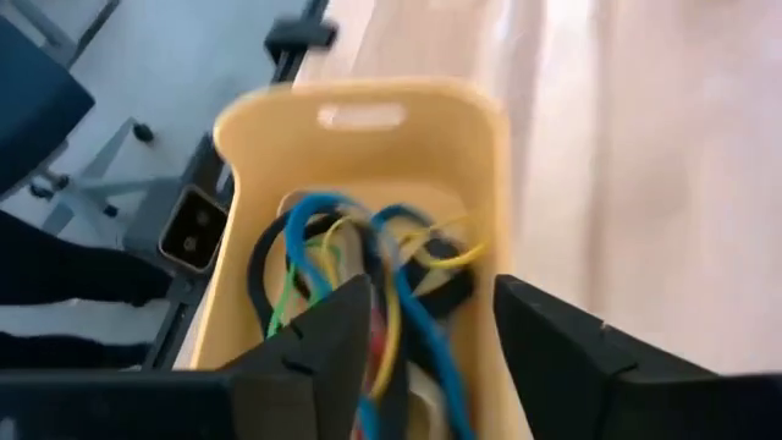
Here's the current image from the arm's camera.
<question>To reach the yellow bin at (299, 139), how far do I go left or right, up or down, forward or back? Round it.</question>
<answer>6 centimeters left; 2 centimeters up; 13 centimeters forward</answer>
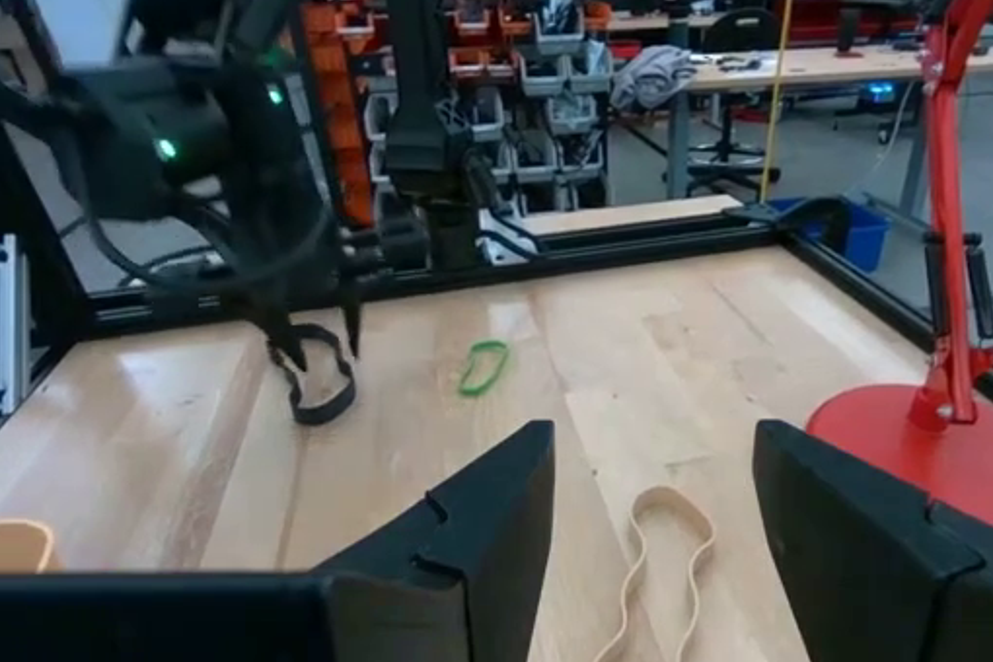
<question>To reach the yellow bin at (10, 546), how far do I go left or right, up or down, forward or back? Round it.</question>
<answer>27 centimeters left; 13 centimeters down; 13 centimeters forward</answer>
